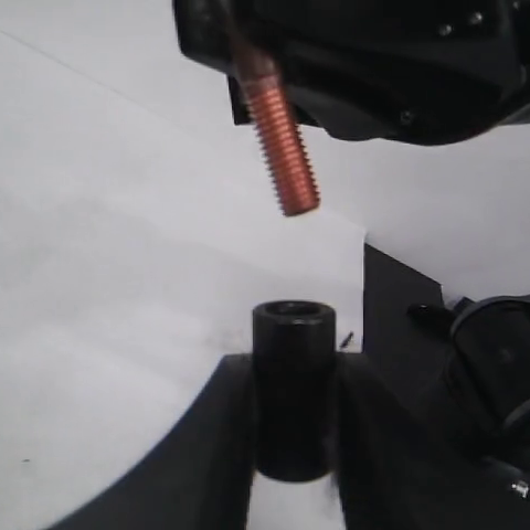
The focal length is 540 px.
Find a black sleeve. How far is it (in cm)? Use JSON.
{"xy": [290, 396], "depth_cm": 10.4}
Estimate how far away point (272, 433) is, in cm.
10.5
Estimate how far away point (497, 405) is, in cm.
38.8
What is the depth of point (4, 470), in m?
0.300
